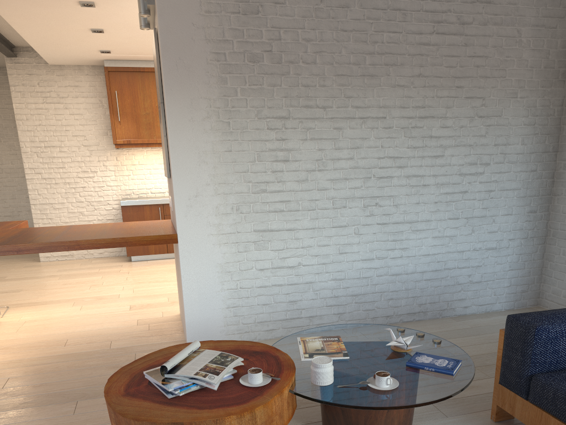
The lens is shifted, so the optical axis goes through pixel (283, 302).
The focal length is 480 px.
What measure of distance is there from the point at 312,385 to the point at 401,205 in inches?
89.4

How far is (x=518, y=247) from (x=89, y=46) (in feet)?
17.8

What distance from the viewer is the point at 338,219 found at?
386cm

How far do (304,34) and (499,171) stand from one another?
2001 mm

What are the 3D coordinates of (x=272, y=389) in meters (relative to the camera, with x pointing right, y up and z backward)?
(-0.05, -0.38, -2.14)

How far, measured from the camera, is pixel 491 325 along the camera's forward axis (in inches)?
164

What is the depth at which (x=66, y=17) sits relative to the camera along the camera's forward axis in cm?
472

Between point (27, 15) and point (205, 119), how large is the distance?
8.73 feet

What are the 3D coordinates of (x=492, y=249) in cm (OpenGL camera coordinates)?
(187, 48, -432)

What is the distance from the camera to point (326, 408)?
8.24 feet

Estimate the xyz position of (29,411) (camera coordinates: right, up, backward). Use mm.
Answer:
(-1543, -662, -2928)

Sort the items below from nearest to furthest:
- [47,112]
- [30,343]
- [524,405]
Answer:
[524,405] < [30,343] < [47,112]

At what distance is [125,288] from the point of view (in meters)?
5.76

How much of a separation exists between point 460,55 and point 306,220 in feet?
5.77

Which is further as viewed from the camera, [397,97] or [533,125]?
[533,125]

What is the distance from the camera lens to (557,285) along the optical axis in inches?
173

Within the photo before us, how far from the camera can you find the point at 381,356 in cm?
253

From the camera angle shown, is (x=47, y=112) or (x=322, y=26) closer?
(x=322, y=26)

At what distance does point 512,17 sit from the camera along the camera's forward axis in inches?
149

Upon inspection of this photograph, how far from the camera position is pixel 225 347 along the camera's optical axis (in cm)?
263

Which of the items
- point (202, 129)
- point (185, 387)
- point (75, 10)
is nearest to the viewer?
point (185, 387)

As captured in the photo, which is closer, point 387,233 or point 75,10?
point 387,233

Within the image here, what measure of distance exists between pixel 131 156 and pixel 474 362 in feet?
20.0
